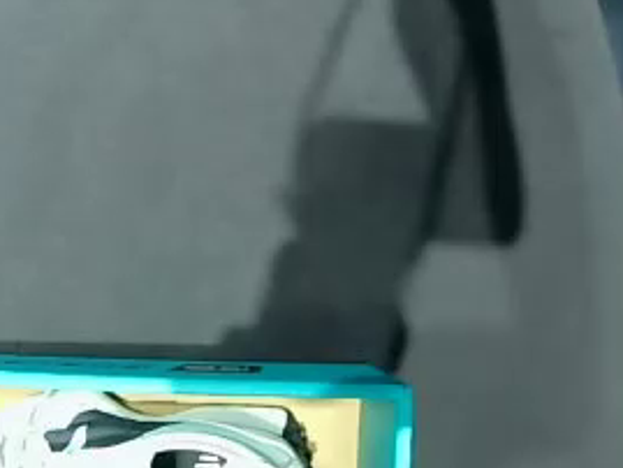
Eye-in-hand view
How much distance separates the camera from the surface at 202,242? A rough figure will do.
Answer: 15 inches
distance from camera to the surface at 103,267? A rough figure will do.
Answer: 15 inches
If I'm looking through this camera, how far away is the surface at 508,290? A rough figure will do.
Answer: 15 inches
